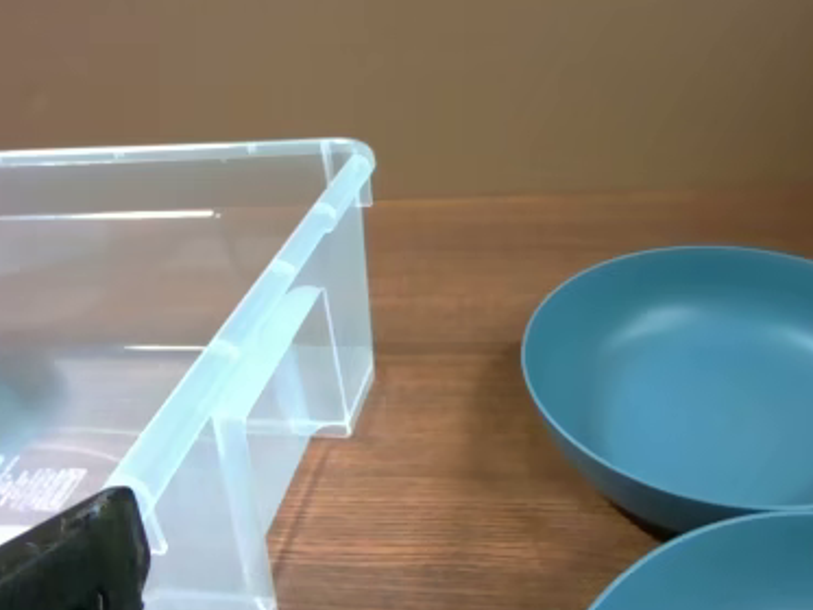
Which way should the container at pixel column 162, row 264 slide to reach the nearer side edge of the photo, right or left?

left

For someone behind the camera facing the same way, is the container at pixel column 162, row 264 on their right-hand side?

no

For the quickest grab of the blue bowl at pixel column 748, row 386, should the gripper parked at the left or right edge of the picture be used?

right

